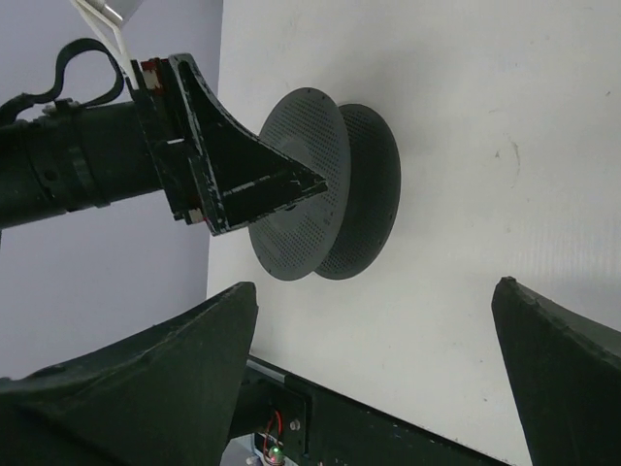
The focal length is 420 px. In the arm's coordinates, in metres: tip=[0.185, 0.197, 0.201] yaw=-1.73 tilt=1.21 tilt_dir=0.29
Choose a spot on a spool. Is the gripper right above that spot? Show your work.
Spool: at (324, 238)
Spot straight below the gripper: (585, 279)
Gap right in the picture ≈ -0.201 m
Gap up in the picture ≈ 0.039 m
Picture right, in the arm's axes = (cos(yaw), sin(yaw)) = (cos(-1.73), sin(-1.73)) = (-0.159, -0.987)
Picture up, in the arm's axes = (-sin(yaw), cos(yaw)) = (0.987, -0.159)
Move = gap right × picture right + gap up × picture up = -0.201 × (-0.159, -0.987) + 0.039 × (0.987, -0.159) = (0.070, 0.192) m
New position = tip + move = (0.185, 0.197) + (0.070, 0.192) = (0.255, 0.389) m
Distance to move = √(0.070² + 0.192²) = 0.204 m
Lined up (within 0.02 m)? 0.204 ≥ 0.02, so no
